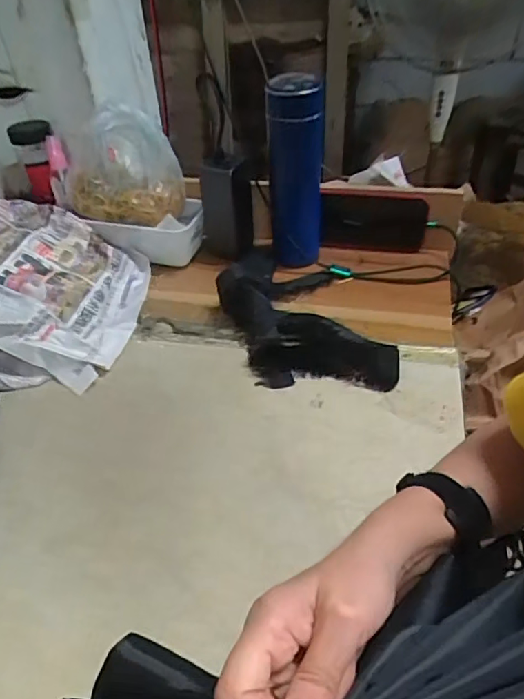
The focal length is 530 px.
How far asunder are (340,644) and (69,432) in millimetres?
371

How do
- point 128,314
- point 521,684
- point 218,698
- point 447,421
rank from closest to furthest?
point 218,698
point 521,684
point 447,421
point 128,314

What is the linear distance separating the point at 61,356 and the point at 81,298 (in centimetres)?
8.1

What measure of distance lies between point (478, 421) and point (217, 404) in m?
0.291

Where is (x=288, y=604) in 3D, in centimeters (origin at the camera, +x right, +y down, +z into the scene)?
(1.3, 12.1, 25.4)

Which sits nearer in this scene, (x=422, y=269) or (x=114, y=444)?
(x=114, y=444)

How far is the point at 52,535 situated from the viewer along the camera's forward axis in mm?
453

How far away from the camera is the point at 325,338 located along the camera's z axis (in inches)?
23.16

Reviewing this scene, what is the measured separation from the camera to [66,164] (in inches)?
27.06

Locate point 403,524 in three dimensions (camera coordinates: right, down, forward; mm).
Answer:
(86, 106, 323)

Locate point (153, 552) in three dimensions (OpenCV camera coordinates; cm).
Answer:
(-8.9, 16.7, 43.9)

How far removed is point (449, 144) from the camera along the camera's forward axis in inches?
66.08

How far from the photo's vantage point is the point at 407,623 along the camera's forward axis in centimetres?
29.2

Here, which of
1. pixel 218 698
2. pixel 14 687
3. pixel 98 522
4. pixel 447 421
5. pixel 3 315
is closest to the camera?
pixel 218 698

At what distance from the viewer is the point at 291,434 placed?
51.9 centimetres

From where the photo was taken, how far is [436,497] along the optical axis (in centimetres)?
35.2

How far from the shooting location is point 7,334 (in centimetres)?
57.2

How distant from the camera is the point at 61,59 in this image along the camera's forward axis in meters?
0.655

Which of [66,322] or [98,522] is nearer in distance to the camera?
[98,522]

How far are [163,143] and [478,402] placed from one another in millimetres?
488

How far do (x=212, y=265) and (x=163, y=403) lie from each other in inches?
9.35

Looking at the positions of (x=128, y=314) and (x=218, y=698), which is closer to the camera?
(x=218, y=698)

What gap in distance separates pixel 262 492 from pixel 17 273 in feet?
1.220
